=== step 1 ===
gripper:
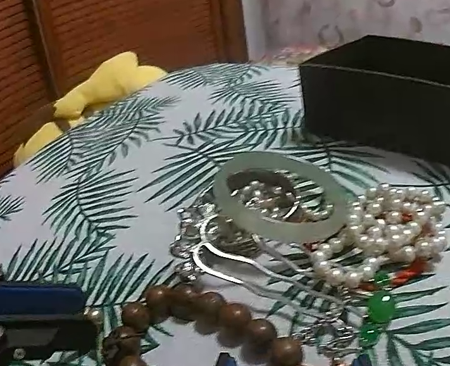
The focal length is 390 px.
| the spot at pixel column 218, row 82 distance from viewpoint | 46.5 cm |
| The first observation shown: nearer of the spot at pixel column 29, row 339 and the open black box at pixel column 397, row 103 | the spot at pixel column 29, row 339 |
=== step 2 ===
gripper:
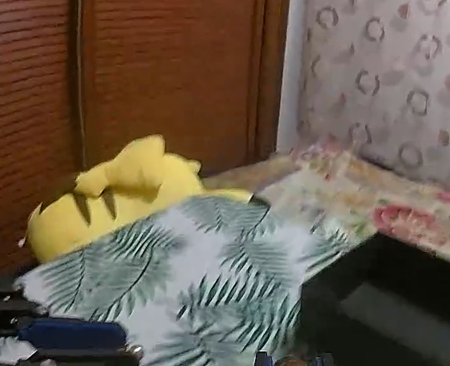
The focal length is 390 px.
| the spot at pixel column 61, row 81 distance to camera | 94.6 cm |
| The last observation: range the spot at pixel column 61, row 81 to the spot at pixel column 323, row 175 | 94.2 cm |
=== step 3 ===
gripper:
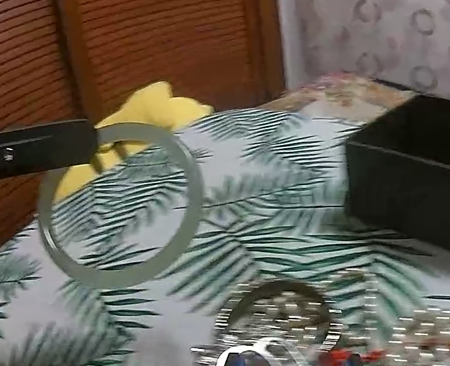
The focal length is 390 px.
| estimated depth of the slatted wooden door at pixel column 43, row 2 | 84.0 cm |
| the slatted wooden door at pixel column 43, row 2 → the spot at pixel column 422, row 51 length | 182.5 cm |
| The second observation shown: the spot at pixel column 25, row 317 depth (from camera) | 18.0 cm |
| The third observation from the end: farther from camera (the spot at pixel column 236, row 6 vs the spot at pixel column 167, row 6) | the spot at pixel column 236, row 6 |
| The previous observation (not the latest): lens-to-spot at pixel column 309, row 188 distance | 129.0 cm |
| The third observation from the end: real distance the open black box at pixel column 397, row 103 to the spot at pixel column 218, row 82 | 26.9 cm |
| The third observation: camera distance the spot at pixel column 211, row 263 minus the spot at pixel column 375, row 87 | -116.0 cm |
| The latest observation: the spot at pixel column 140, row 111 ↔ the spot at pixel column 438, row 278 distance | 67.0 cm |
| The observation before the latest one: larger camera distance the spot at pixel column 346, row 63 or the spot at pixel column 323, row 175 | the spot at pixel column 346, row 63 |
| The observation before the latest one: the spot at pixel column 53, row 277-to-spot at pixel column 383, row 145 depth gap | 175.7 cm |
